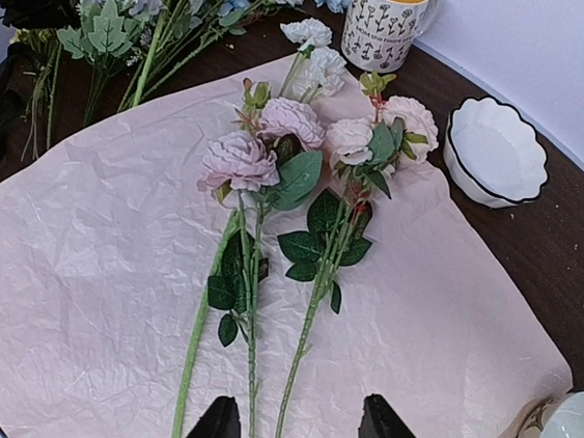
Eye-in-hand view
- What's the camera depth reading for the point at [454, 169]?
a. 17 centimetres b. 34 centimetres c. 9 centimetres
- b.
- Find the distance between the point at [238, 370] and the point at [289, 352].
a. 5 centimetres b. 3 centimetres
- a.
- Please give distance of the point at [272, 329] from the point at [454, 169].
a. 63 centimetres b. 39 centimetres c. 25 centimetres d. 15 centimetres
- c.
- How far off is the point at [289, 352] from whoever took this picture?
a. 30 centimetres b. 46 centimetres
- a.
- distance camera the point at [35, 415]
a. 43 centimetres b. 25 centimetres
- b.
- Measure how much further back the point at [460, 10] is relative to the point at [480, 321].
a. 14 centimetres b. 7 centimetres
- b.
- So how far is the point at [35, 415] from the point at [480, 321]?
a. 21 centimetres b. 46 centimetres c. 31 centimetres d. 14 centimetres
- b.
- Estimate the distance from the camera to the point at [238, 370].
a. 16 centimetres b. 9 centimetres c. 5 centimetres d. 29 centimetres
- d.
